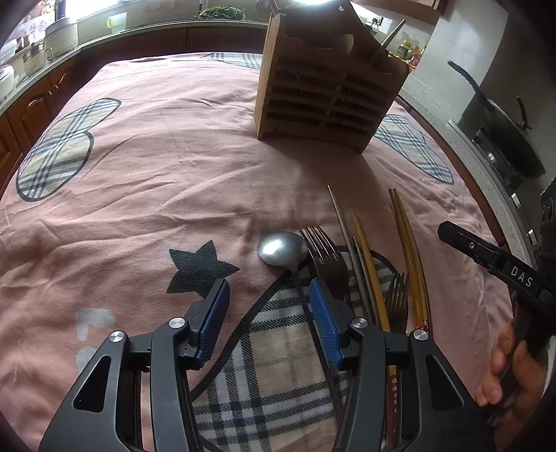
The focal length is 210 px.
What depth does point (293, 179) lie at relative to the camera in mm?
191

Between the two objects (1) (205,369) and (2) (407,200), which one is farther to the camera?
(2) (407,200)

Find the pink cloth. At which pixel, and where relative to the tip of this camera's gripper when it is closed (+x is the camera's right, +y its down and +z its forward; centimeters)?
(156, 180), offset (-9.3, -7.4, 3.0)

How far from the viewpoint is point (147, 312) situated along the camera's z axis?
0.109 m

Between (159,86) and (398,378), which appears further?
(159,86)

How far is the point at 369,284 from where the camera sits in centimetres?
14.8

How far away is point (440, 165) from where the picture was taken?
299 mm

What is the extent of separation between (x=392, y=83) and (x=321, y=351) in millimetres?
259

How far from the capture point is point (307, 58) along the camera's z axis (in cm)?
14.4

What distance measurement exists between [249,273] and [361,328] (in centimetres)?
8.3

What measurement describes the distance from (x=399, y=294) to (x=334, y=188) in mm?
115

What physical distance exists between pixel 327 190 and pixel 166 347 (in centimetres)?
17.8

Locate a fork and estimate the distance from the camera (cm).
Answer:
[325,250], 14.9 cm

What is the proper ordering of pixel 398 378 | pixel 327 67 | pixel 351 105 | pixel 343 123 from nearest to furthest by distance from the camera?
1. pixel 398 378
2. pixel 327 67
3. pixel 351 105
4. pixel 343 123

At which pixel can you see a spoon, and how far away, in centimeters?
(281, 247), 14.9 centimeters

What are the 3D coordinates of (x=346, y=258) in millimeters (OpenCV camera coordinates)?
(61, 24, 158)

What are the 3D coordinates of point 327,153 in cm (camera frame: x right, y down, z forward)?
(6.8, -8.5, 22.8)

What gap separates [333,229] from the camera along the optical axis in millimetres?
170

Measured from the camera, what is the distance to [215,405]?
0.091m

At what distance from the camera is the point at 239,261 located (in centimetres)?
14.1
